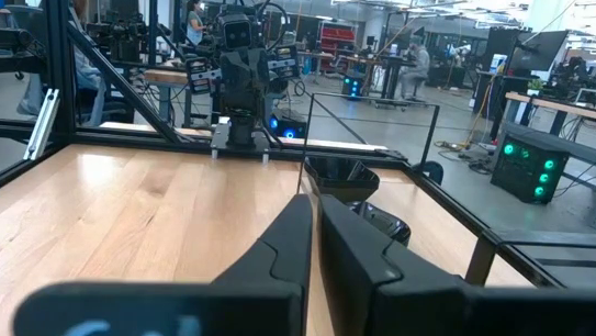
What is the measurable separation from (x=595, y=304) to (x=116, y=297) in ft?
0.153

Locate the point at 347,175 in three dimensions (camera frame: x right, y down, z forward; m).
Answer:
(0.068, 0.010, 0.504)

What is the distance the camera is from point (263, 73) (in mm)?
549

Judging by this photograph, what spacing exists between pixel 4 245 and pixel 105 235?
102mm

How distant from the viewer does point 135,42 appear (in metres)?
2.166

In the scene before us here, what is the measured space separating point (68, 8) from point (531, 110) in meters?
3.608

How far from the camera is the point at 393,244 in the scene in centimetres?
7.6

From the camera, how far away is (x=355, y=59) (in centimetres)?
419.9

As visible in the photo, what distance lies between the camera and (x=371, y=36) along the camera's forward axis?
4.424m

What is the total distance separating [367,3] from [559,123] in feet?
7.864

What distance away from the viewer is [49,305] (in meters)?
0.033

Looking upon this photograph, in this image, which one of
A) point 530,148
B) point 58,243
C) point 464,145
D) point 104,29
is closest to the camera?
point 58,243

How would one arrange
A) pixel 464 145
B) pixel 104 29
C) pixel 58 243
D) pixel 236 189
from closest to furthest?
pixel 58 243, pixel 236 189, pixel 104 29, pixel 464 145

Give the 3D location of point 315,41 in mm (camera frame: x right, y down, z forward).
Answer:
(201, -1489, 4192)

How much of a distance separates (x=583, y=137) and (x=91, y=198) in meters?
3.654

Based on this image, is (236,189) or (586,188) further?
(586,188)

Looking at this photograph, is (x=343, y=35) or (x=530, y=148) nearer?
(x=530, y=148)

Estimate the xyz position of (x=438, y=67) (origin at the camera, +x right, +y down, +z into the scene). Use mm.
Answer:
(1716, -1233, 4468)

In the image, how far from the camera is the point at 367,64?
4.215 m

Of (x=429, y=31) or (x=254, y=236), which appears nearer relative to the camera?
(x=254, y=236)

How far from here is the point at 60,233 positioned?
0.411 meters

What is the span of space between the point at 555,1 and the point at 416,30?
4.529 ft

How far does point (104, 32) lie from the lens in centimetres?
205.9
